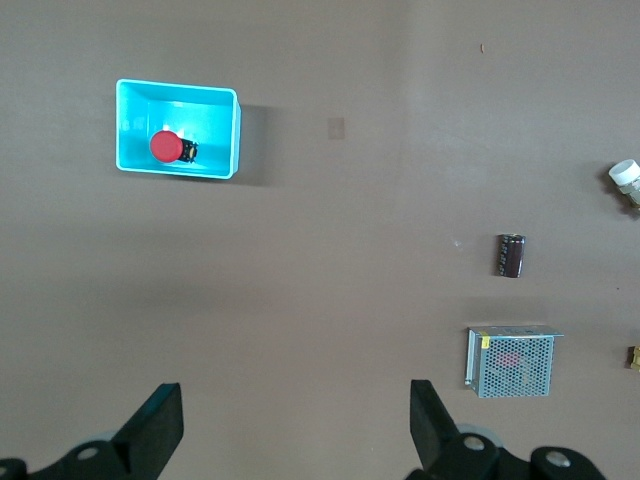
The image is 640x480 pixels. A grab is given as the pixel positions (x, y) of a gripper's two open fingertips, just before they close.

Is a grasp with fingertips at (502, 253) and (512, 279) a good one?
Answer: No

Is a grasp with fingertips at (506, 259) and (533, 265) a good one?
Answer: No

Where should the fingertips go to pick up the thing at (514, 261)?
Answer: [[491, 254], [527, 256]]

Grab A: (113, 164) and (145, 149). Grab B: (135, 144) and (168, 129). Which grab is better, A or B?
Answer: A

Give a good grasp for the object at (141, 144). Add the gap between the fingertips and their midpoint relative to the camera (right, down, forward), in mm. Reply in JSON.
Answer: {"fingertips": [[168, 102], [172, 79]], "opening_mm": 28, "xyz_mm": [-190, -191, 480]}

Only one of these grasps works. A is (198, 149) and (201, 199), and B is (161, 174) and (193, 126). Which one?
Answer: B

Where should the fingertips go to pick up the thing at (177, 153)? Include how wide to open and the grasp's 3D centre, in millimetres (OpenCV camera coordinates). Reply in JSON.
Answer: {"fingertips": [[170, 171], [176, 124]], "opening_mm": 59, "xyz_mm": [-191, -123, 493]}

